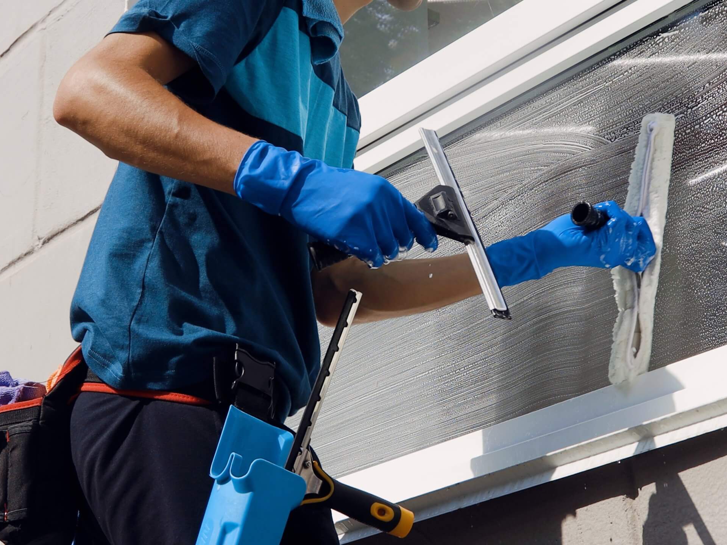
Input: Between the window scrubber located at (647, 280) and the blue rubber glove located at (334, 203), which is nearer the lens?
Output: Looks like the blue rubber glove.
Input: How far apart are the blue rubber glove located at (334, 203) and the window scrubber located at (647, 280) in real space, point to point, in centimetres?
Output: About 47.4 centimetres apart.
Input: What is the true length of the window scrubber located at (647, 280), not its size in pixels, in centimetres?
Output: It's 35.4 centimetres long.
